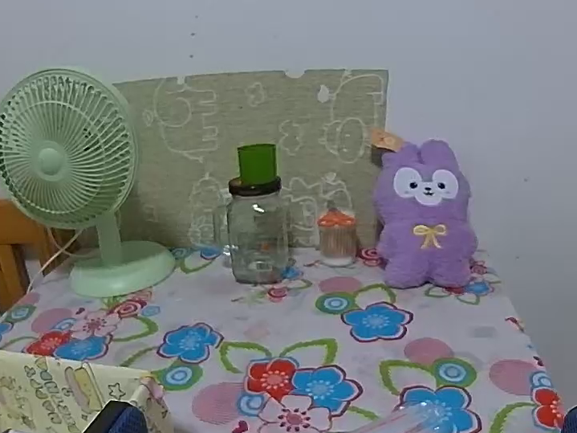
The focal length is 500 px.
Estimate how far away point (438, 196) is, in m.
0.666
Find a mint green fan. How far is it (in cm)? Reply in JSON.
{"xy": [67, 150], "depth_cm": 51.2}
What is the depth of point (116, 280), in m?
0.652
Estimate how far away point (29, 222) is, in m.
0.751
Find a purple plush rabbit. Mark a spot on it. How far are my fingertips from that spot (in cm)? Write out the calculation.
Where the fingertips would meet: at (359, 401), depth ≈ 12.9 cm
Purple plush rabbit: at (423, 190), depth ≈ 66.8 cm
Ahead = object depth − fingertip depth = 66.8 − 12.9 = 53.9 cm
Right of the fingertips ≈ 9.2 cm
Down from the fingertips ≈ -13.8 cm
Total distance = √(ahead² + right² + down²) = √(53.9² + 9.2² + (-13.8)²) = 56.4 cm
